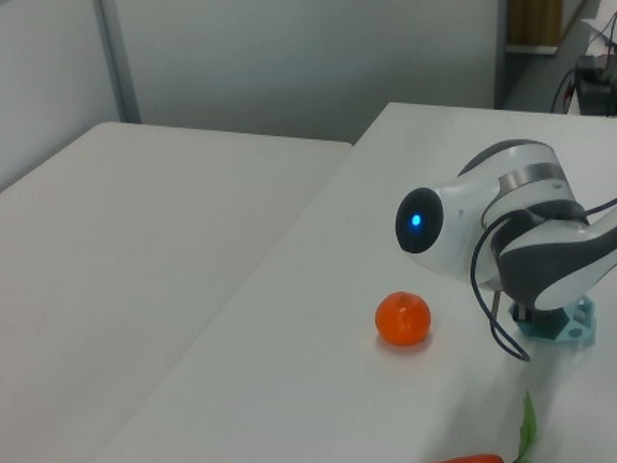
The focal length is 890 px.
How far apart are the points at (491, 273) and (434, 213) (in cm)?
13.1
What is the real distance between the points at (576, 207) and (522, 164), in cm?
6.8
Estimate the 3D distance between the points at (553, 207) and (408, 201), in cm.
14.9
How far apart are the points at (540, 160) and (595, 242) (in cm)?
10.8
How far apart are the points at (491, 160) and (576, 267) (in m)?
0.144
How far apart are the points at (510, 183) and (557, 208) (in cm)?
5.4
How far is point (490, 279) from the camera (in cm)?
100.4
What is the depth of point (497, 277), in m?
1.007
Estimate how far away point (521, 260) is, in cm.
87.1
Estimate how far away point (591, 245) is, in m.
0.850
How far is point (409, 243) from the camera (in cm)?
92.5
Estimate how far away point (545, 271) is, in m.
0.857
